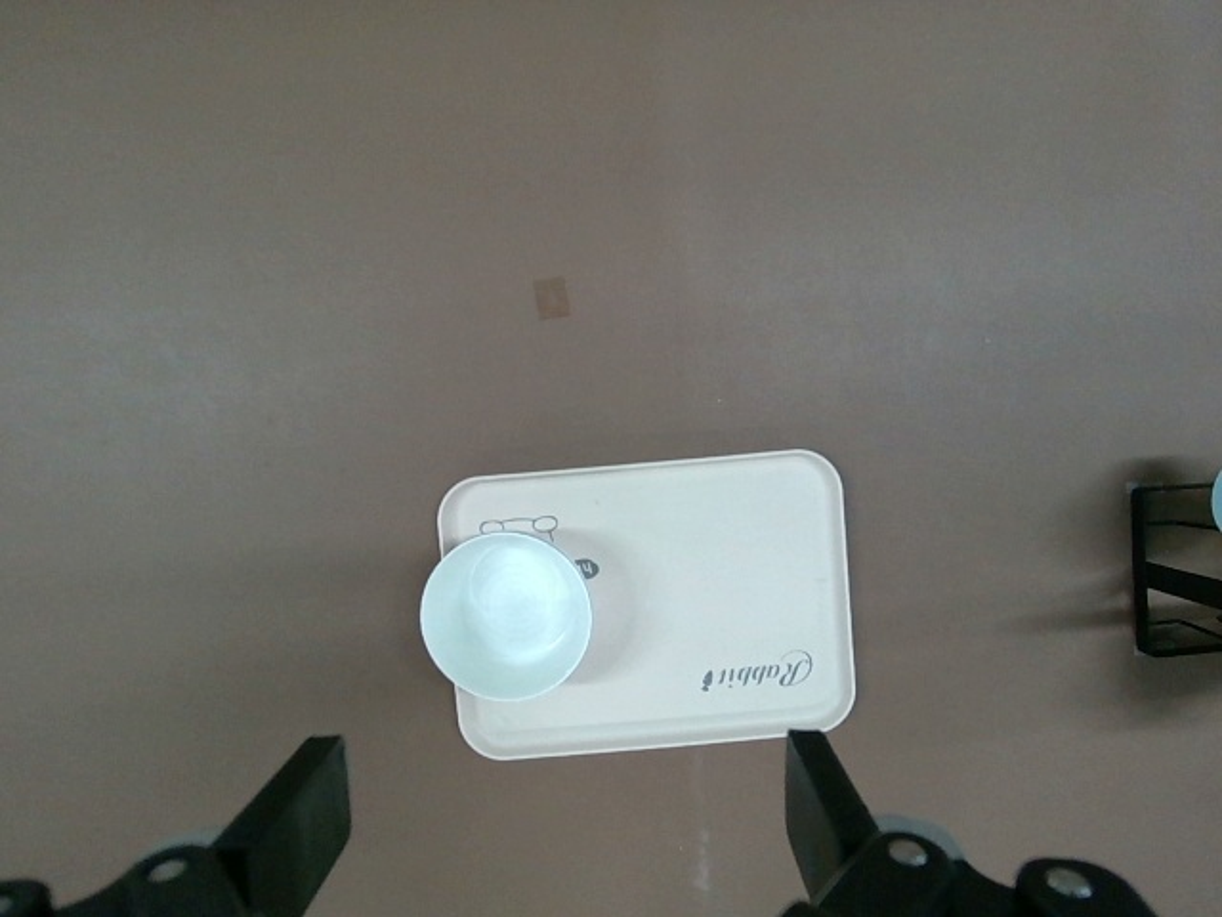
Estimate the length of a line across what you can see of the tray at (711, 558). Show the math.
Real size ~ 22.0 cm
Edge pixels: (636, 465), (660, 745)
Size in pixels = sqrt((660 - 636)**2 + (745 - 465)**2) = 281 px
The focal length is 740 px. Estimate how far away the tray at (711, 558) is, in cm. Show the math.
Depth = focal length * real size / size in pixels = 740 * 22.0 / 281 = 57.9 cm
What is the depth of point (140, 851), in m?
0.587
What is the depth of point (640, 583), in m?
0.570
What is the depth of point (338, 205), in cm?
55.4
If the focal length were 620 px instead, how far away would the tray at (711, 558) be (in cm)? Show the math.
Depth = focal length * real size / size in pixels = 620 * 22.0 / 281 = 48.5 cm
